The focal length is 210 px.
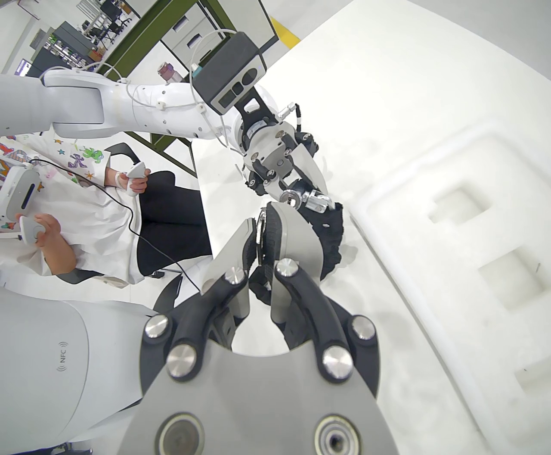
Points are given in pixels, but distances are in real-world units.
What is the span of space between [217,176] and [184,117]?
192mm

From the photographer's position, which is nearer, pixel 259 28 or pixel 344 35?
pixel 344 35

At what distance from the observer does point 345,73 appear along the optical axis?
1.289 ft

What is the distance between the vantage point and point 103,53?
4.020 metres

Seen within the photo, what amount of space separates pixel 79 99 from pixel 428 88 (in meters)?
0.573

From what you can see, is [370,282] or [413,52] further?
[413,52]

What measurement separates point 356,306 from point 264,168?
21.8cm

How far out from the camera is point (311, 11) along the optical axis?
5.076 ft

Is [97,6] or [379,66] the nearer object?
[379,66]

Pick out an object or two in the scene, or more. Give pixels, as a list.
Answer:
- keyhole (286, 198)

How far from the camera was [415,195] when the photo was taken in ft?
0.791

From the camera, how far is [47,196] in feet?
1.871

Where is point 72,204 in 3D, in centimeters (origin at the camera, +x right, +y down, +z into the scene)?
(-61.0, -4.5, 61.3)

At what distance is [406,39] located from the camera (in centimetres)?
34.3

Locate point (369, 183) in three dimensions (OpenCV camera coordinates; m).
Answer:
(0.155, -0.054, 0.309)

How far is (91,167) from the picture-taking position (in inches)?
27.61

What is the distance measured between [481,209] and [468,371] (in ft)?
0.541

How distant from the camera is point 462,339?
0.591 ft
